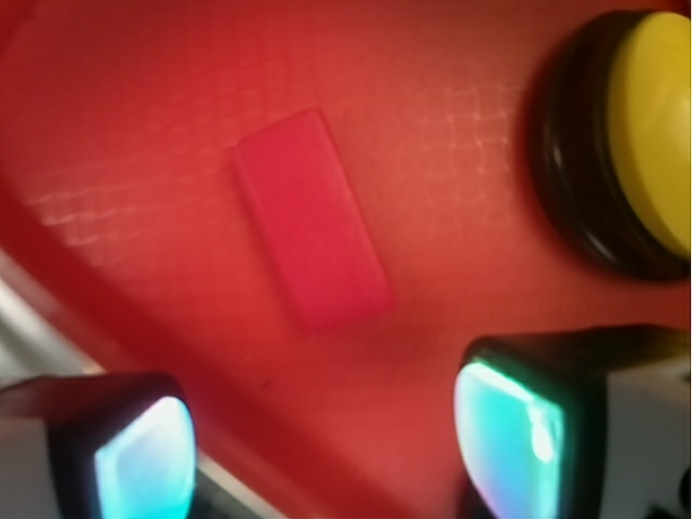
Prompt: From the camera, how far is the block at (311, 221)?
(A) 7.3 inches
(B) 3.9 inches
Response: (B) 3.9 inches

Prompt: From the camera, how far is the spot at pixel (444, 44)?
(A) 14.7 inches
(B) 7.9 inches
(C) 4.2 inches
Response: (C) 4.2 inches

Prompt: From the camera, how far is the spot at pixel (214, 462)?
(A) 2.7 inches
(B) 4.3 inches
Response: (B) 4.3 inches

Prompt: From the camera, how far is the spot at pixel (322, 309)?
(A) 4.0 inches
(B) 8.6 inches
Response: (A) 4.0 inches

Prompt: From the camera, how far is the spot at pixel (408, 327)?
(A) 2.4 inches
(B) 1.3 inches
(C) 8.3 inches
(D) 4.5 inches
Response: (D) 4.5 inches

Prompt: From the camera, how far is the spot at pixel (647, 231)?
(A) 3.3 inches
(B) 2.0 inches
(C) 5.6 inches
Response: (A) 3.3 inches

